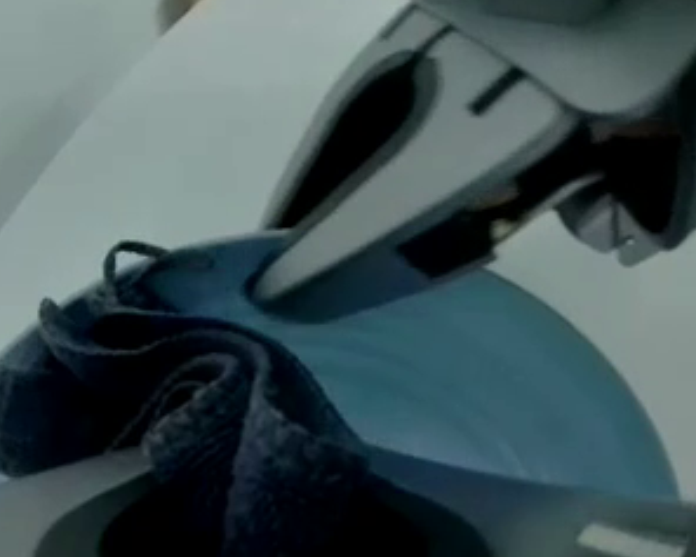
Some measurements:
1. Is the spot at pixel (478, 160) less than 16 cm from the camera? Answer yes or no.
Yes
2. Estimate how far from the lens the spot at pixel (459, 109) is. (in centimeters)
Around 7.7 cm.
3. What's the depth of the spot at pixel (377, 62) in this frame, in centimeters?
11.3 cm from the camera.
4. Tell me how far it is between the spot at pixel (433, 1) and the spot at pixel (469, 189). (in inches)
Roughly 2.6 in.
